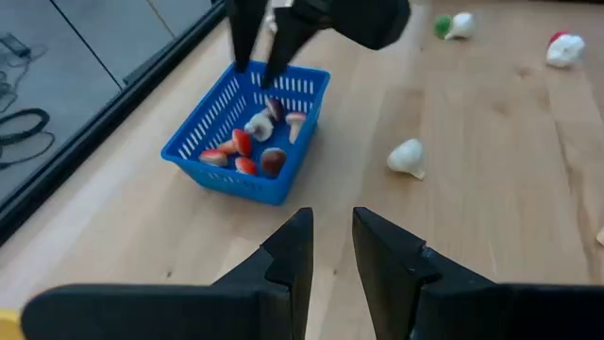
The Euclidean distance from the gripper fingertips to the blue basket located at (247, 143) is 22 cm.
